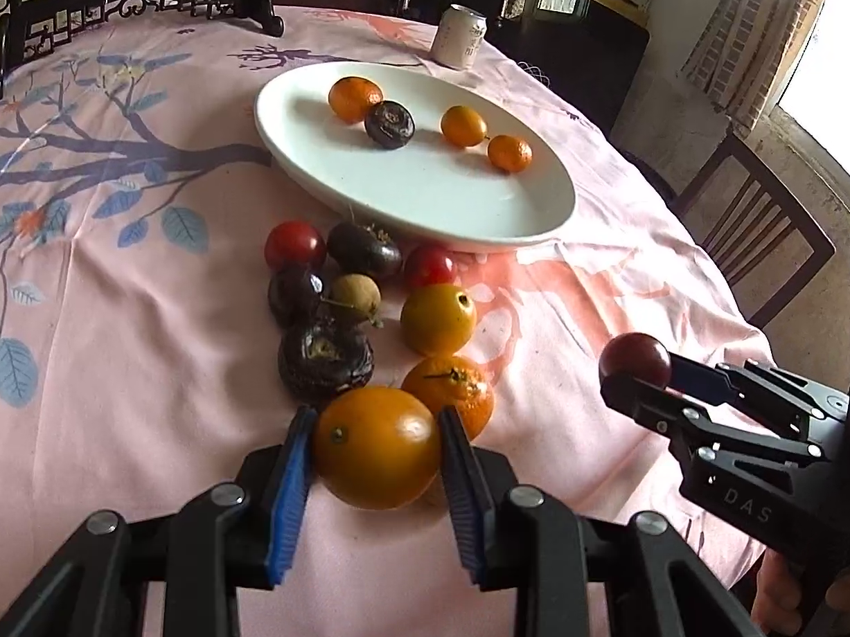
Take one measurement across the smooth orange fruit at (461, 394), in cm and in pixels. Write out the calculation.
Physical size ~ 3.7 cm
Opposite edges: (418, 364), (491, 415)
Size in pixels = sqrt((491 - 418)**2 + (415 - 364)**2) = 89 px
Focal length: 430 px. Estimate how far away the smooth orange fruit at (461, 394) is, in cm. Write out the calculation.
Depth = focal length * physical size / size in pixels = 430 * 3.7 / 89 = 17.9 cm
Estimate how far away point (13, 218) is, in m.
0.200
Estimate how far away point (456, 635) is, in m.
0.126
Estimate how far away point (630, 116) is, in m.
1.390
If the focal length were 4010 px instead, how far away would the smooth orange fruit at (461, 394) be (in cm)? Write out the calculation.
Depth = focal length * physical size / size in pixels = 4010 * 3.7 / 89 = 166.7 cm
